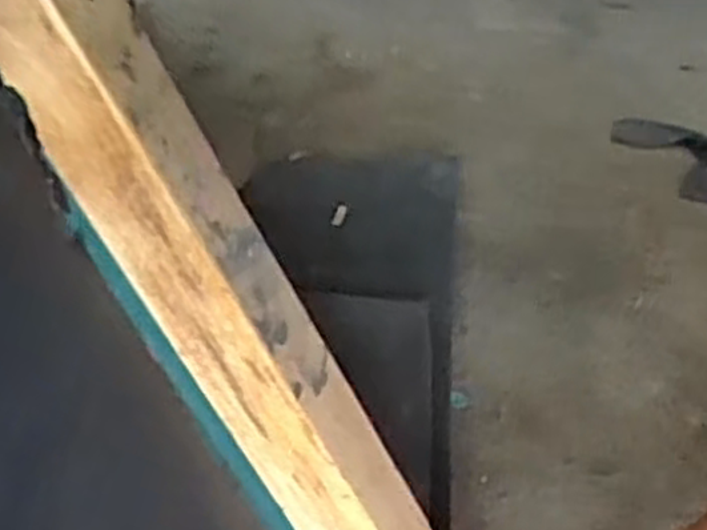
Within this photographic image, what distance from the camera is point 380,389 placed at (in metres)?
0.675

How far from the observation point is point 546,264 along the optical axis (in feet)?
3.047

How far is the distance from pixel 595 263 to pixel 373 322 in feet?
1.051

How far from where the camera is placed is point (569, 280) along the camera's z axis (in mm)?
909

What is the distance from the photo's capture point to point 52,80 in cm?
32.0

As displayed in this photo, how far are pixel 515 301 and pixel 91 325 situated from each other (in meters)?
0.582

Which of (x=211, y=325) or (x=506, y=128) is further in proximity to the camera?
(x=506, y=128)

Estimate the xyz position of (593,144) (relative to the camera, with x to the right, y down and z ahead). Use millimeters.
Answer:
(305, -154, 1235)

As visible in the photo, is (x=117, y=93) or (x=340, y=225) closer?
(x=117, y=93)

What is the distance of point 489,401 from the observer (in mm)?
761

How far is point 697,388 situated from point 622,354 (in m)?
0.067

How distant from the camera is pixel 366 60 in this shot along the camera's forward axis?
1.322m

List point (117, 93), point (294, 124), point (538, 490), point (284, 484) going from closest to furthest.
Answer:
point (117, 93) → point (284, 484) → point (538, 490) → point (294, 124)

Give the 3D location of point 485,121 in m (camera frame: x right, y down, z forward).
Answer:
(0.167, -0.182, 1.241)

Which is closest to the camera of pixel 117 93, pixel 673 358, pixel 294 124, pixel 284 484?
pixel 117 93

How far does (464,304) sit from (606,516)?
9.76 inches

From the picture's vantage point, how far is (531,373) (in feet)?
2.607

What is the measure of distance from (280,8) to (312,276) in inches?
25.85

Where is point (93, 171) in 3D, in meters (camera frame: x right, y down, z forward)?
(-0.086, -0.031, 0.335)

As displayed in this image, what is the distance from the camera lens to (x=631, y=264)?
0.960 metres

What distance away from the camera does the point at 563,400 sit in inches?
30.05

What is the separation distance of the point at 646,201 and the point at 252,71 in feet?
1.943
